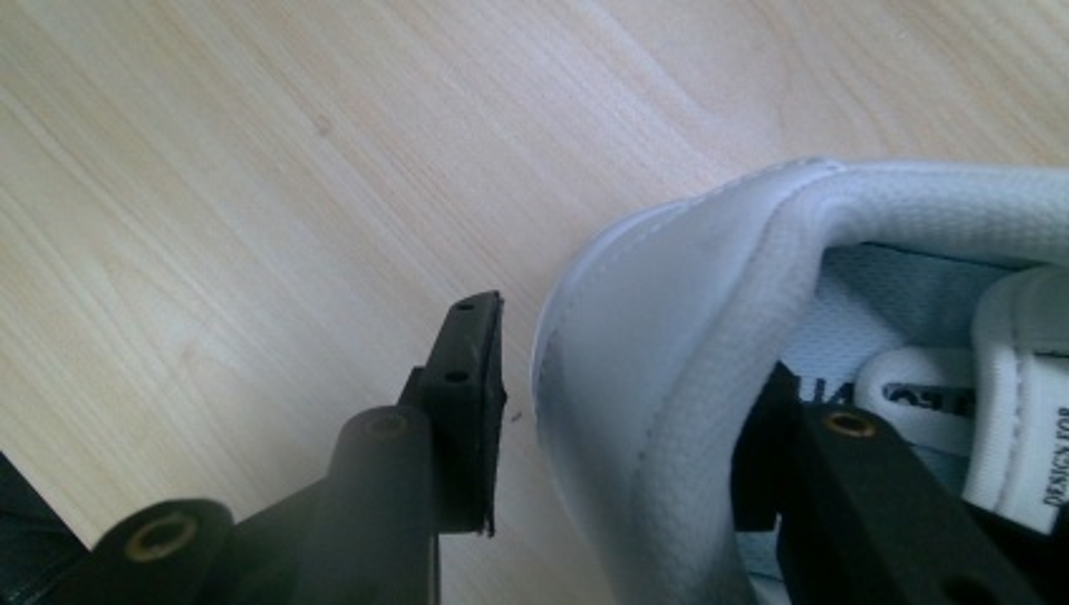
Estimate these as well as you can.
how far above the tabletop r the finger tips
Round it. 4 cm
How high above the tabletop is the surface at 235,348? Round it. 0 cm
